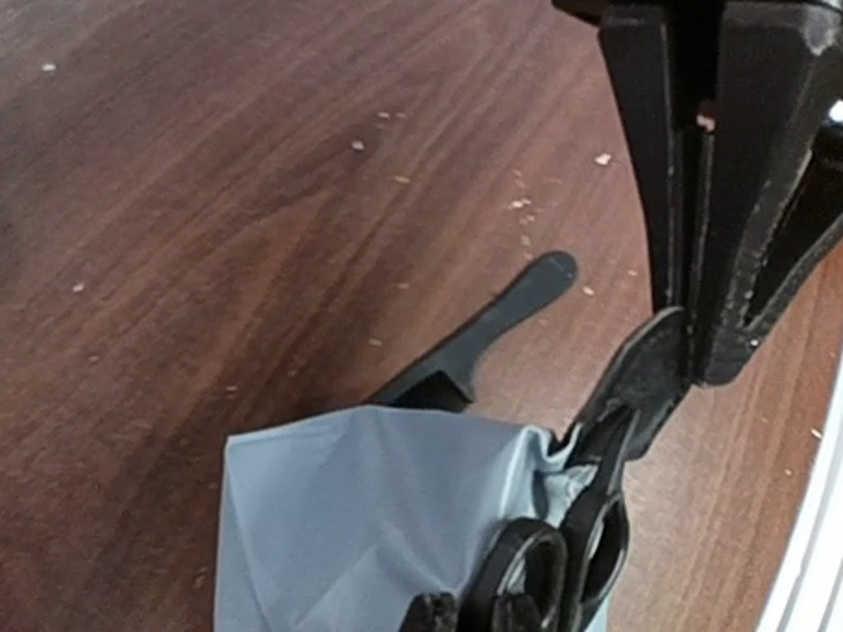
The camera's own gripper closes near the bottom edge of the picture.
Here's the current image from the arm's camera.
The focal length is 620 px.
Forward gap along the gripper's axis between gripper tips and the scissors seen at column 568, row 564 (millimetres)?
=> Still 15mm.
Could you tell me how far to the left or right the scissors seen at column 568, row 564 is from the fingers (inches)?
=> It comes to 0.7in right.
